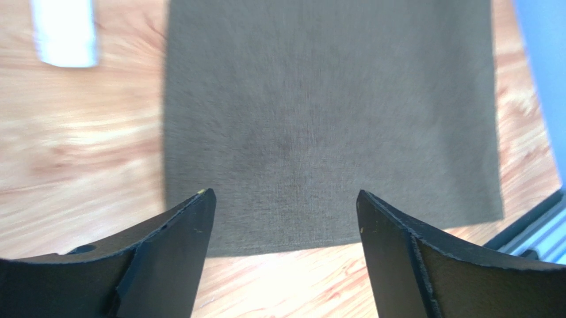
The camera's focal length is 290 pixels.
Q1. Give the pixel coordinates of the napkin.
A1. (332, 119)

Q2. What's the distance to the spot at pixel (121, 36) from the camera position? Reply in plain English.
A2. I'd say 24.3 cm.

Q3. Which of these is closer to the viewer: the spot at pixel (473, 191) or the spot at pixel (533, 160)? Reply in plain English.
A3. The spot at pixel (473, 191) is closer.

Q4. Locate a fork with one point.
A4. No fork in view, so I can't say.

